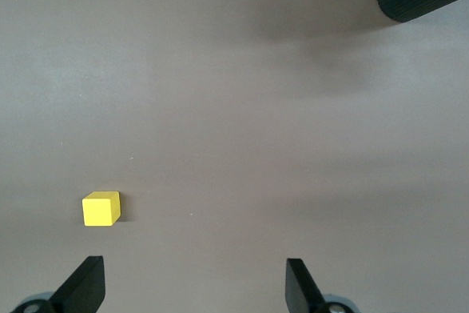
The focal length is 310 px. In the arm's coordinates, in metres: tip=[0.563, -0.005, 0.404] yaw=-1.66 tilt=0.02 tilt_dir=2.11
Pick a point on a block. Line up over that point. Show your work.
Block: pixel (101, 204)
Spot straight below the gripper: (214, 157)
Offset right in the picture: about -0.193 m
Offset up in the picture: about -0.072 m
Picture right, in the arm's axes = (cos(yaw), sin(yaw)) = (cos(-1.66), sin(-1.66)) = (-0.089, -0.996)
Picture up, in the arm's axes = (-sin(yaw), cos(yaw)) = (0.996, -0.089)
Move = offset right * picture right + offset up * picture up = -0.193 * (-0.089, -0.996) + (-0.072) * (0.996, -0.089) = (-0.055, 0.199) m
New position = tip + move = (0.563, -0.005) + (-0.055, 0.199) = (0.508, 0.194) m
Length of the move = sqrt((-0.055)^2 + 0.199^2) = 0.206 m
Lined up to begin with (within 0.02 m)? 0.206 >= 0.02, so no
